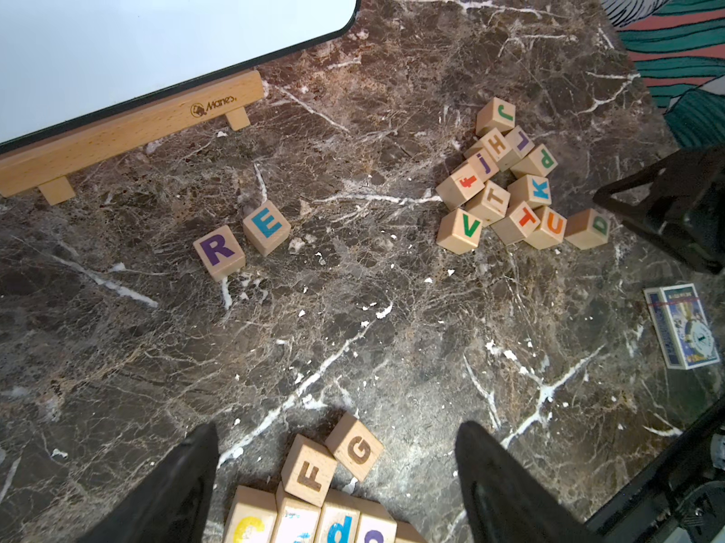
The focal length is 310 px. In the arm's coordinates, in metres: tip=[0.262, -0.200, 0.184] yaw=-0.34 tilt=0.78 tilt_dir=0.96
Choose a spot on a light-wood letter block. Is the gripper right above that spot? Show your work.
Light-wood letter block: at (311, 464)
Going straight down, the gripper lands at: (280, 386)
Offset right in the picture ≈ 0.021 m
Offset up in the picture ≈ -0.048 m
Picture right, in the arm's axes = (cos(yaw), sin(yaw)) = (cos(-0.34), sin(-0.34)) = (0.943, -0.333)
Picture up, in the arm's axes = (-sin(yaw), cos(yaw)) = (0.333, 0.943)
Move = offset right × picture right + offset up × picture up = 0.021 × (0.943, -0.333) + (-0.048) × (0.333, 0.943) = (0.004, -0.052) m
Goal = tip + move = (0.262, -0.200) + (0.004, -0.052) = (0.266, -0.252) m
Distance to move = √(0.004² + (-0.052)²) = 0.052 m
Lined up (within 0.02 m)? 0.052 ≥ 0.02, so no
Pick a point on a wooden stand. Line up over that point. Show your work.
Wooden stand: at (39, 164)
Going straight down, the gripper lands at: (280, 386)
Offset right in the picture ≈ -0.164 m
Offset up in the picture ≈ 0.135 m
Picture right, in the arm's axes = (cos(yaw), sin(yaw)) = (cos(-0.34), sin(-0.34)) = (0.943, -0.333)
Picture up, in the arm's axes = (-sin(yaw), cos(yaw)) = (0.333, 0.943)
Move = offset right × picture right + offset up × picture up = -0.164 × (0.943, -0.333) + 0.135 × (0.333, 0.943) = (-0.110, 0.182) m
Goal = tip + move = (0.262, -0.200) + (-0.110, 0.182) = (0.152, -0.018) m
Distance to move = √((-0.110)² + 0.182²) = 0.213 m
Lined up already (within 0.02 m)? 0.213 ≥ 0.02, so no
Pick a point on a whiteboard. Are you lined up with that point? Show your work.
Whiteboard: at (12, 66)
Going straight down, the gripper lands at: (280, 386)
Offset right in the picture ≈ -0.170 m
Offset up in the picture ≈ 0.175 m
Picture right, in the arm's axes = (cos(yaw), sin(yaw)) = (cos(-0.34), sin(-0.34)) = (0.943, -0.333)
Picture up, in the arm's axes = (-sin(yaw), cos(yaw)) = (0.333, 0.943)
Move = offset right × picture right + offset up × picture up = -0.170 × (0.943, -0.333) + 0.175 × (0.333, 0.943) = (-0.102, 0.222) m
Goal = tip + move = (0.262, -0.200) + (-0.102, 0.222) = (0.160, 0.022) m
Distance to move = √((-0.102)² + 0.222²) = 0.244 m
Lined up (within 0.02 m)? 0.244 ≥ 0.02, so no
